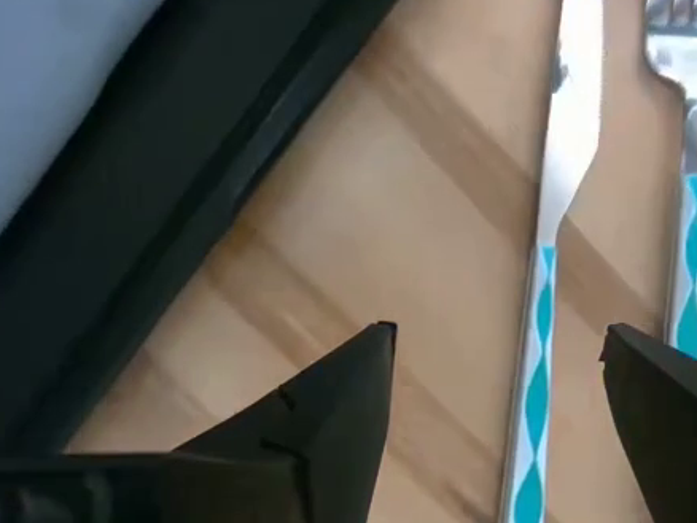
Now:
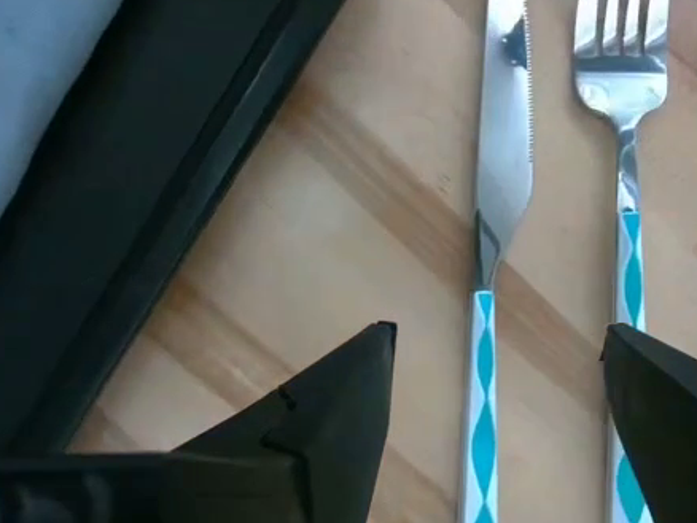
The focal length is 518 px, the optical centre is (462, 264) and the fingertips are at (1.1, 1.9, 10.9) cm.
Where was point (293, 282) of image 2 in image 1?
[356, 230]
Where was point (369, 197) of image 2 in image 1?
[438, 148]
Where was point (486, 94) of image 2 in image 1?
[558, 55]
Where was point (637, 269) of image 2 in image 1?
out of view
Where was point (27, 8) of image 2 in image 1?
out of view
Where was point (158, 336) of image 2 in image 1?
[215, 277]
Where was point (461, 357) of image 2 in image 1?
[518, 317]
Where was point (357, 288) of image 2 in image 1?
[420, 240]
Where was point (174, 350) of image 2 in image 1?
[229, 294]
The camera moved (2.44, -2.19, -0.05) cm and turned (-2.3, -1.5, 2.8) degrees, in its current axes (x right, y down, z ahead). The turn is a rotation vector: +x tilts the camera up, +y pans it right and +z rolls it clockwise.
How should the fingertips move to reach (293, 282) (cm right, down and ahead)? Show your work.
In image 1: (356, 230)
Lens distortion: small
Without the rotation = (356, 230) rotated by (2.3, 1.5, -2.8) degrees = (368, 214)
Parallax in x = 368 - 293 = 75 px
Pixels from centre = 368 - 462 = -94 px
Depth = (focal length * move right - pixels from centre * move ahead) / parallax = (518 * 2.44 - (-94) * (-0.05)) / 75 = (1263.92 - 4.7) / 75 = 1259.22 / 75 = 16.8 cm
Right of the camera = (x - centre x) * depth / focal length = (293 - 462) * 16.8 / 518 = -5.5 cm
Down from the camera = (y - centre y) * depth / focal length = (282 - 264) * 16.8 / 518 = 0.6 cm
Offset = (right, down, depth) - fingertips = (-5.5, 0.6, 16.8) - (1.1, 1.9, 10.9) = (-6.6, -1.3, 5.9) cm
If I closed now, would that point be between the fingertips? no
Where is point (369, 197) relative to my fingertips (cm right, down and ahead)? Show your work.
In image 1: (438, 148)
Lens distortion: small
Without the rotation = (438, 148) rotated by (2.3, 1.5, -2.8) degrees = (445, 127)
Parallax in x = 445 - 369 = 76 px
Pixels from centre = 445 - 462 = -17 px
Depth = (focal length * move right - pixels from centre * move ahead) / parallax = (518 * 2.44 - (-17) * (-0.05)) / 76 = (1263.92 - 0.85) / 76 = 1263.07 / 76 = 16.6 cm
Right of the camera = (x - centre x) * depth / focal length = (369 - 462) * 16.6 / 518 = -3.0 cm
Down from the camera = (y - centre y) * depth / focal length = (197 - 264) * 16.6 / 518 = -2.1 cm
Offset = (right, down, depth) - fingertips = (-3.0, -2.1, 16.6) - (1.1, 1.9, 10.9) = (-4.1, -4.0, 5.7) cm
If I closed now, would that point be between the fingertips? no
